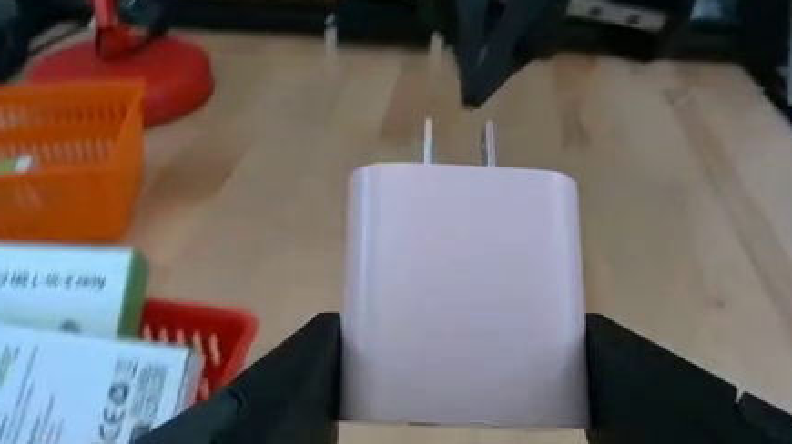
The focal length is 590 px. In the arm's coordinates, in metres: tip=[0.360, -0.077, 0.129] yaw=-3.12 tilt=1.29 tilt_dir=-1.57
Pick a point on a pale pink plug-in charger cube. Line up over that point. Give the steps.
Pale pink plug-in charger cube: at (465, 292)
Spot straight below the gripper: (442, 342)
Offset right in the picture: about 0.002 m
Offset up in the picture: about -0.007 m (measured parallel to the ground, though from here the point appears above the landing spot)
Picture right, in the arm's axes = (cos(yaw), sin(yaw)) = (cos(-3.12), sin(-3.12)) = (-1.000, -0.022)
Picture up, in the arm's axes = (-sin(yaw), cos(yaw)) = (0.022, -1.000)
Move = offset right * picture right + offset up * picture up = 0.002 * (-1.000, -0.022) + (-0.007) * (0.022, -1.000) = (-0.002, 0.007) m
Goal = tip + move = (0.360, -0.077) + (-0.002, 0.007) = (0.358, -0.070) m
Distance to move = sqrt((-0.002)^2 + 0.007^2) = 0.007 m
Already lined up (within 0.02 m)? 0.007 < 0.02, so yes
